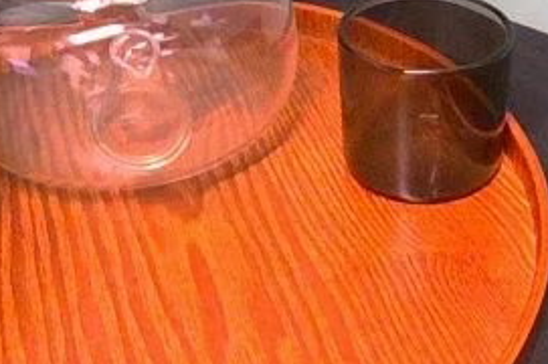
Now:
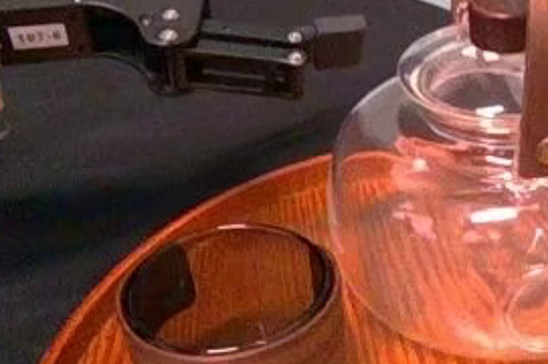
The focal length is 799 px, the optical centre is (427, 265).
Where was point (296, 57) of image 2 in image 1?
out of view
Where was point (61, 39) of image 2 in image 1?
out of view
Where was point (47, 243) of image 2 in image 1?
out of view
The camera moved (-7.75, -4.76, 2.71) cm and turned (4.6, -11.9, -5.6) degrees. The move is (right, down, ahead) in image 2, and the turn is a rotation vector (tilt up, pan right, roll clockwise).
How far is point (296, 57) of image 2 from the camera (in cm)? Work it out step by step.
Match in image 1: out of view, so can't triangulate
Estimated depth: about 27.2 cm
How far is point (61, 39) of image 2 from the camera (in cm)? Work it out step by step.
Match in image 1: out of view, so can't triangulate
Estimated depth: about 27.4 cm
